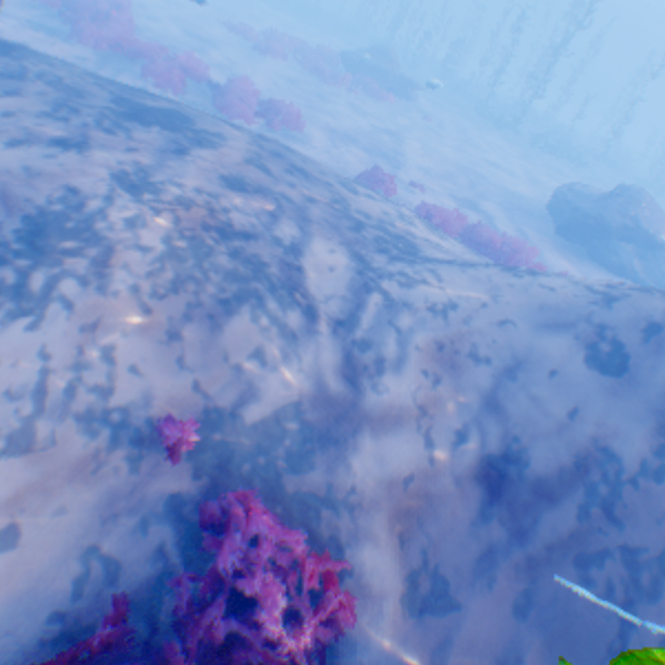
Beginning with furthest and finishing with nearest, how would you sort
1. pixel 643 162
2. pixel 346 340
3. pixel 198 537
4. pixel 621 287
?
pixel 643 162 → pixel 621 287 → pixel 346 340 → pixel 198 537

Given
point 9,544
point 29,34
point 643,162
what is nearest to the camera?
point 9,544

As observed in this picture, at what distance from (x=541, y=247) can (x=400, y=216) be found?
8783mm

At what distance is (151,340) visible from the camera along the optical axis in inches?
239

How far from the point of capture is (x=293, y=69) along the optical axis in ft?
85.6

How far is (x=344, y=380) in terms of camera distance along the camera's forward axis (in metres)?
6.74

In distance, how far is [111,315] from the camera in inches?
240

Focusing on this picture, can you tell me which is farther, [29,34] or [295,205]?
[29,34]

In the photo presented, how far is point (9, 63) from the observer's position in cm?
919

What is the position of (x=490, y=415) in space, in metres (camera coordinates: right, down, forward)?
(1.47, 0.70, 6.63)

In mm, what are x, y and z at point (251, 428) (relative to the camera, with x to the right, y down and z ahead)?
(-625, 715, 6096)

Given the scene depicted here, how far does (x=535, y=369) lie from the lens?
22.6ft

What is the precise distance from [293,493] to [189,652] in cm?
134

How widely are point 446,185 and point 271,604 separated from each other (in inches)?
663

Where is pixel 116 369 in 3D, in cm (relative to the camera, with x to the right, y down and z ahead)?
(-164, 22, 582)

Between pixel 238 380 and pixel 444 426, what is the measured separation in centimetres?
188

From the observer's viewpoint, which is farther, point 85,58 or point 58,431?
point 85,58

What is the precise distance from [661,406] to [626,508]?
1006 mm

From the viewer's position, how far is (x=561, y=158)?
106ft

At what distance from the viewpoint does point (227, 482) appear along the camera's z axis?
5.80 meters

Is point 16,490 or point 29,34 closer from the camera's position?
point 16,490

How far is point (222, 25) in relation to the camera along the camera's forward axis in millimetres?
28119

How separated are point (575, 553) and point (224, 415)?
3.02 m
